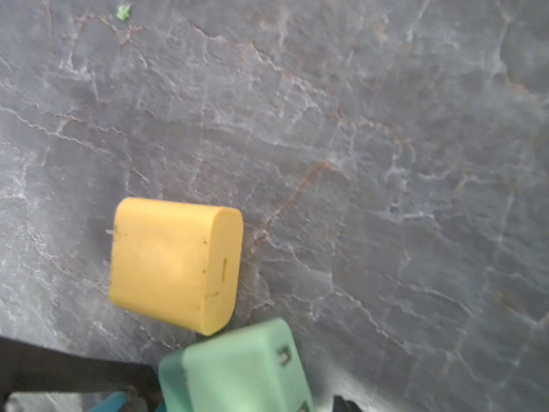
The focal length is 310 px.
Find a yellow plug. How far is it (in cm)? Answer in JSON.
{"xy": [175, 265], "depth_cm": 9.9}
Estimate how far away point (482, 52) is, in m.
0.09
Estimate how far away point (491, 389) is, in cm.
8.7
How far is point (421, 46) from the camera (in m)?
0.09
